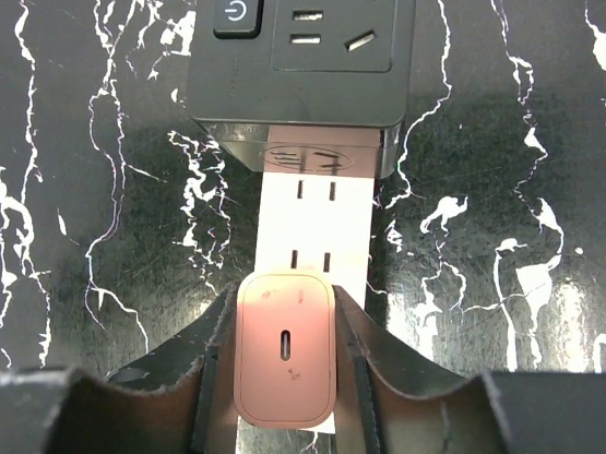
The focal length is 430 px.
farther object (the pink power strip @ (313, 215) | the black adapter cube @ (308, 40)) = the pink power strip
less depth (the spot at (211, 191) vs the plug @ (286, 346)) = the plug @ (286, 346)
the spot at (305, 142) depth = 125 millimetres
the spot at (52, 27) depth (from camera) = 221 millimetres
